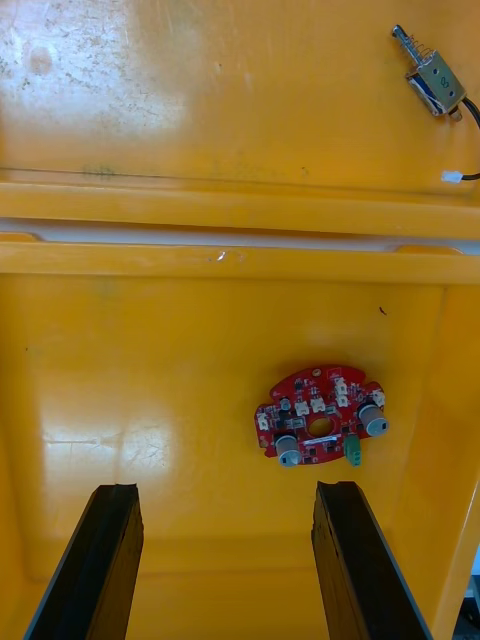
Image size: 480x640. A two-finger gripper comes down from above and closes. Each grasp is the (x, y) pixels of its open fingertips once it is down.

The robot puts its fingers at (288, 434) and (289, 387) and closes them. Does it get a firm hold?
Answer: No

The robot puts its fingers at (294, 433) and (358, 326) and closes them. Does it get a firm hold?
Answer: No

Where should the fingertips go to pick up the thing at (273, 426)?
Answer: [[261, 378], [386, 386]]

